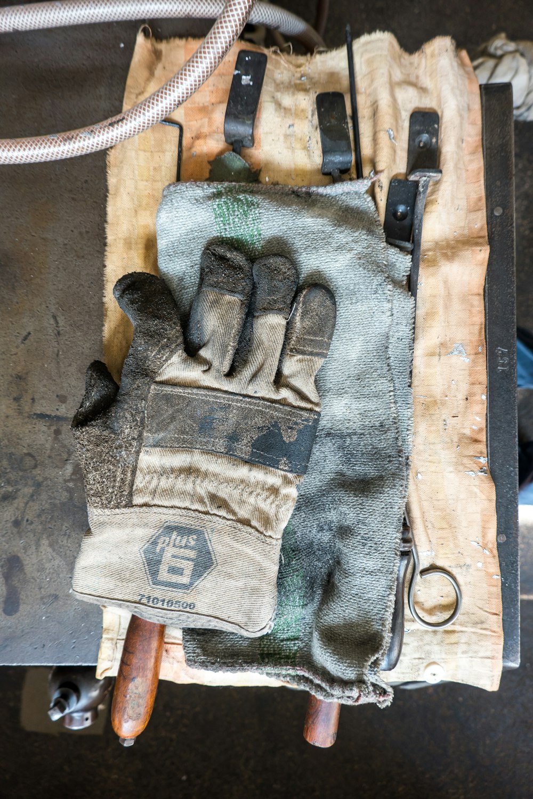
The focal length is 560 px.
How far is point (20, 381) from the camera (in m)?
0.45
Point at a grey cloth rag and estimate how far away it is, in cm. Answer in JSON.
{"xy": [348, 428], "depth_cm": 41.2}
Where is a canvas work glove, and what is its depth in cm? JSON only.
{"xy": [203, 442], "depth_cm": 38.3}
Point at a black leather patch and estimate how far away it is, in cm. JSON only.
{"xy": [231, 426], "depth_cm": 38.4}
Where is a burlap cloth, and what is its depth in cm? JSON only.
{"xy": [438, 301], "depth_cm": 43.6}
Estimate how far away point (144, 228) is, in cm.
45.7
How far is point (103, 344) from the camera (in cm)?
45.5
